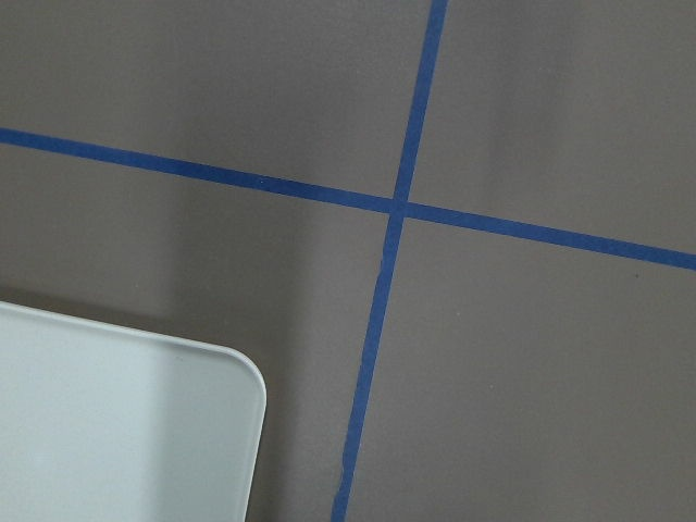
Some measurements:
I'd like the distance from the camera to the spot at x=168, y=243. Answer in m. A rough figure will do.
About 0.34 meters.
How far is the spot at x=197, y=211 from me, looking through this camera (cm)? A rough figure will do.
The depth is 34 centimeters.
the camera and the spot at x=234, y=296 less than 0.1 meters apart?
no
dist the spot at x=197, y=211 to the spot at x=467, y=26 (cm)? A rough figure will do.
~21 centimeters
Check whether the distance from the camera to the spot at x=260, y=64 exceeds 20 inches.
no
